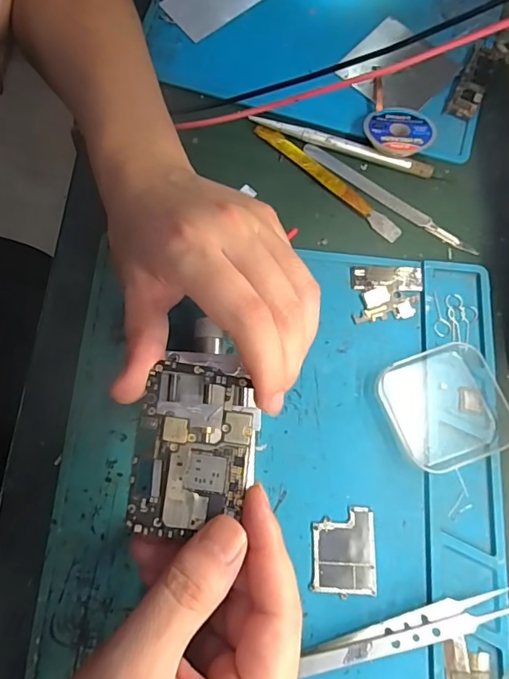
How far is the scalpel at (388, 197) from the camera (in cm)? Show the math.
Edges: (304, 147), (476, 255)
Actual size ≈ 13.7 cm
Apparent size = sqrt((476 - 304)^2 + (255 - 147)^2) = 203 px
Focal length ≈ 480 px
Distance from the camera = focal length * actual size / apparent size = 480 * 13.7 / 203 = 32.4 cm
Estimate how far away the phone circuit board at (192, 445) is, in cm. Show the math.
Edges: (204, 354), (180, 539)
Actual size ≈ 7.8 cm
Apparent size = sqrt((204 - 180)^2 + (539 - 354)^2) = 187 px
Distance from the camera = focal length * actual size / apparent size = 480 * 7.8 / 187 = 20.0 cm
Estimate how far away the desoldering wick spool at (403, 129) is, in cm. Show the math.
Edges: (363, 132), (435, 132)
Actual size ≈ 4.9 cm
Apparent size = 435 - 363 = 72 px
Distance from the camera = focal length * actual size / apparent size = 480 * 4.9 / 72 = 32.7 cm
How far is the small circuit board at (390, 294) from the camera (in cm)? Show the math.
Edges: (350, 285), (422, 285)
Actual size ≈ 4.5 cm
Apparent size = 422 - 350 = 72 px
Distance from the camera = focal length * actual size / apparent size = 480 * 4.5 / 72 = 30.0 cm
